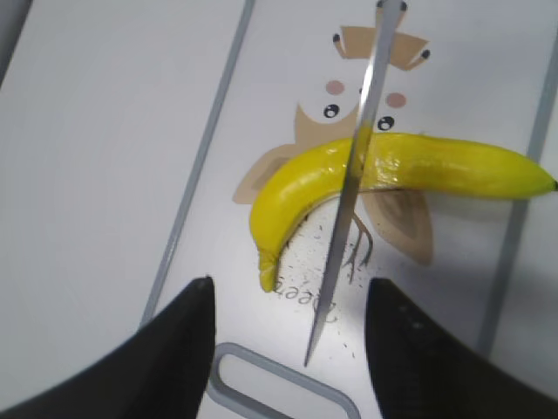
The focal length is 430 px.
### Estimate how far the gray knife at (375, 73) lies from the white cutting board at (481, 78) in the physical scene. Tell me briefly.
Around 66 millimeters, point to point.

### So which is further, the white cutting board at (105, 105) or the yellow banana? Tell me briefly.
The white cutting board is deeper.

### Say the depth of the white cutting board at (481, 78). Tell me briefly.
Estimated at 271 millimeters.

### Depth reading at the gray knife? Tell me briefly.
Its depth is about 288 millimeters.

